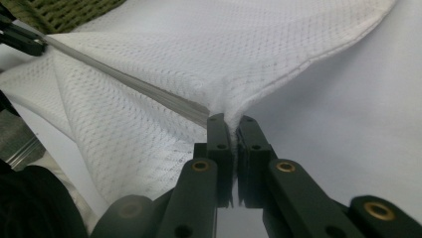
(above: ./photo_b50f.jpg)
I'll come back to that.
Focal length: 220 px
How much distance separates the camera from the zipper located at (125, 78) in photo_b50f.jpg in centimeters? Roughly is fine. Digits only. 22
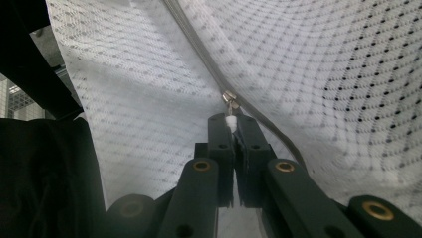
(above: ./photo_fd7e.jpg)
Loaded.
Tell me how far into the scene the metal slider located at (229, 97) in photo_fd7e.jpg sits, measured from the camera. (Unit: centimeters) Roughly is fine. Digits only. 13
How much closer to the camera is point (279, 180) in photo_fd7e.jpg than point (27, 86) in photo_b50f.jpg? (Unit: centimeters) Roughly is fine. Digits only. 23
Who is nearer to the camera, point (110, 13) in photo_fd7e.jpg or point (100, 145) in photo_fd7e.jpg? point (100, 145) in photo_fd7e.jpg
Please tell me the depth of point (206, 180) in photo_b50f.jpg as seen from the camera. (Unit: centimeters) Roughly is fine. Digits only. 6
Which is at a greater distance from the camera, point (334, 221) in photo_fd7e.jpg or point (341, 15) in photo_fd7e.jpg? point (341, 15) in photo_fd7e.jpg
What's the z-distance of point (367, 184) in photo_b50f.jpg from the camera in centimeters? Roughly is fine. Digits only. 15
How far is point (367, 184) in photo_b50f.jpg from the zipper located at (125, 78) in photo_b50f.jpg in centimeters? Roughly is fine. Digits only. 22
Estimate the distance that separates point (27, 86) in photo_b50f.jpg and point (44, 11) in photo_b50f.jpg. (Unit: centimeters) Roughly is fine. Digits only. 11
